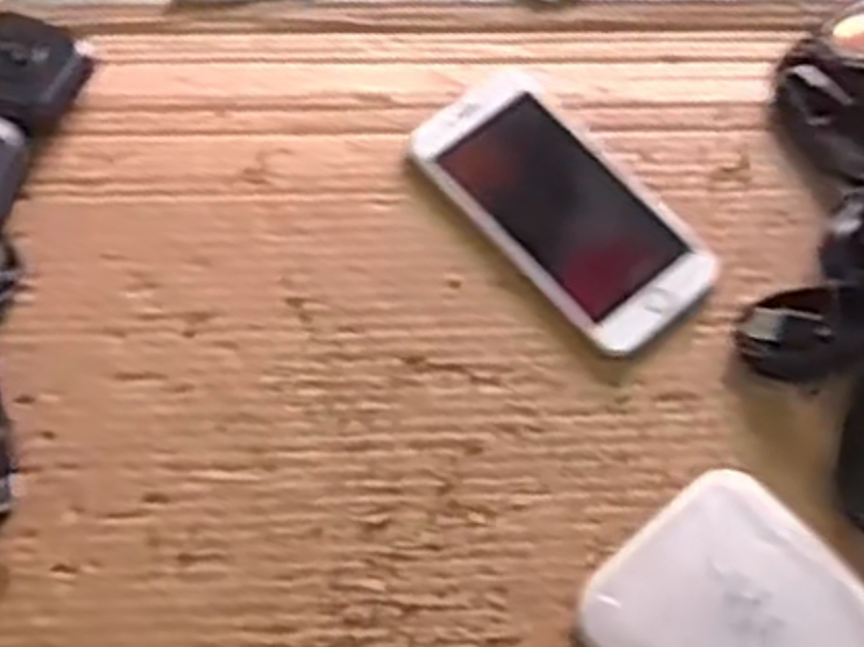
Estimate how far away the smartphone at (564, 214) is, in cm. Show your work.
Edge pixels: (454, 100), (675, 322)
Actual size parallel to the image plane ~ 13.4 cm
Size in pixels = sqrt((675 - 454)**2 + (322 - 100)**2) = 313 px
Focal length ~ 1300 px
Depth = focal length * actual size / size in pixels = 1300 * 13.4 / 313 = 55.7 cm
